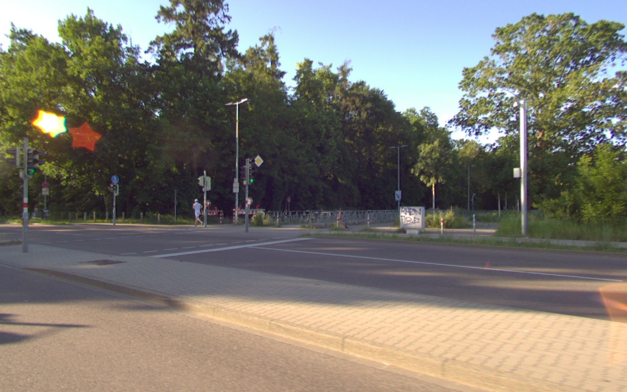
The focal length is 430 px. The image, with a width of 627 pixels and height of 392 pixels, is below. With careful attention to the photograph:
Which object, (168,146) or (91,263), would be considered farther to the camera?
(168,146)

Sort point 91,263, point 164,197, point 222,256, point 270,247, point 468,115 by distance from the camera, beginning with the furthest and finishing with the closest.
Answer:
point 468,115 > point 164,197 > point 270,247 > point 222,256 > point 91,263

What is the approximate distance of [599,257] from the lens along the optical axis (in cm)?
1135

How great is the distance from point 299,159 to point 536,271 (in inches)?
1466

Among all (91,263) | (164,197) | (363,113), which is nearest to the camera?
(91,263)

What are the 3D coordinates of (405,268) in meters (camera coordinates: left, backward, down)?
(-2.00, -9.54, 1.55)

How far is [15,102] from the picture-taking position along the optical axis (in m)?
34.2

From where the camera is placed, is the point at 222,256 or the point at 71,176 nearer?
the point at 222,256

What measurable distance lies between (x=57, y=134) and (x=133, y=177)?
22.4 ft

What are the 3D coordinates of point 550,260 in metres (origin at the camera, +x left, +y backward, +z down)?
(-5.74, -10.83, 1.53)

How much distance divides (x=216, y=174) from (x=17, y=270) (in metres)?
32.4

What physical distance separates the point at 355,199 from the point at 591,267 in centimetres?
5083

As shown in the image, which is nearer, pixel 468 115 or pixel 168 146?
pixel 168 146

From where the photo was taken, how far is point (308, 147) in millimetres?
46772

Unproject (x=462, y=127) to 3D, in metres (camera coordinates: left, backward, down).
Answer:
(-20.03, -59.46, -9.00)

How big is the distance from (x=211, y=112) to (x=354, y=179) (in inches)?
1419

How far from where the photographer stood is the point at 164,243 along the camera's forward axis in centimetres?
1668

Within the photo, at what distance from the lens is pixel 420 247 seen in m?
14.0

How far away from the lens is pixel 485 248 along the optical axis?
13.2 metres

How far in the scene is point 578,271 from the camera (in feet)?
30.0

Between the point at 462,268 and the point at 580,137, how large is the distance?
183 ft

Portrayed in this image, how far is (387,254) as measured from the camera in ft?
40.6

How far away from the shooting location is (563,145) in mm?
53410
